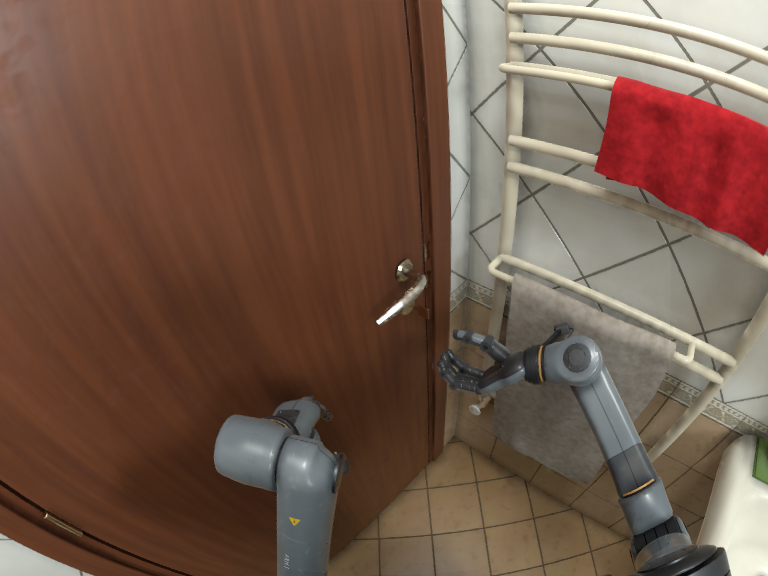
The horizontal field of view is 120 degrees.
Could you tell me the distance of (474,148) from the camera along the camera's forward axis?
2.300ft

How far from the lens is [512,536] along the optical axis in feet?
3.587

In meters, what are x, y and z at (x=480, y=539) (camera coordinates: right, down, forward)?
(0.360, 0.938, 1.107)

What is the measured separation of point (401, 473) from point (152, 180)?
1206 mm

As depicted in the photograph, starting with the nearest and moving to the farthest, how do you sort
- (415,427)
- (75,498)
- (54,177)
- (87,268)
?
(54,177)
(87,268)
(75,498)
(415,427)

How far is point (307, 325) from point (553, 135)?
1.758 ft

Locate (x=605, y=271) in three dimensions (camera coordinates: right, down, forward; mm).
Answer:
(436, -32, 629)

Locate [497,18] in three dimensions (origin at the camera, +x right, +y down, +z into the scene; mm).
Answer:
(199, -473, 499)

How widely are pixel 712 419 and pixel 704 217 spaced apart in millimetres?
551

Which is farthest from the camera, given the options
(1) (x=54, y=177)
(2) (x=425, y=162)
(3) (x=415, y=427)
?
(3) (x=415, y=427)

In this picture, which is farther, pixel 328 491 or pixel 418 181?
pixel 418 181

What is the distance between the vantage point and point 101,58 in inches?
8.40

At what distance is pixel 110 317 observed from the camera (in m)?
0.319

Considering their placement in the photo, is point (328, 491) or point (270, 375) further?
point (270, 375)

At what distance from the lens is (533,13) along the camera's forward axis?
404 mm

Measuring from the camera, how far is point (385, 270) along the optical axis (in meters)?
0.655

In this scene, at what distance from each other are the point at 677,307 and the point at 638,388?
172mm

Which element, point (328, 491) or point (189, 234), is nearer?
point (328, 491)

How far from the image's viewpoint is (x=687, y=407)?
59.9 cm

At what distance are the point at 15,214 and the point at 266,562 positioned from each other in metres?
0.984

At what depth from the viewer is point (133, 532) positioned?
413mm

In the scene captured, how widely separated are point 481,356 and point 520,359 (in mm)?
534

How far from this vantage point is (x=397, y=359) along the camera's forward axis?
0.818 metres
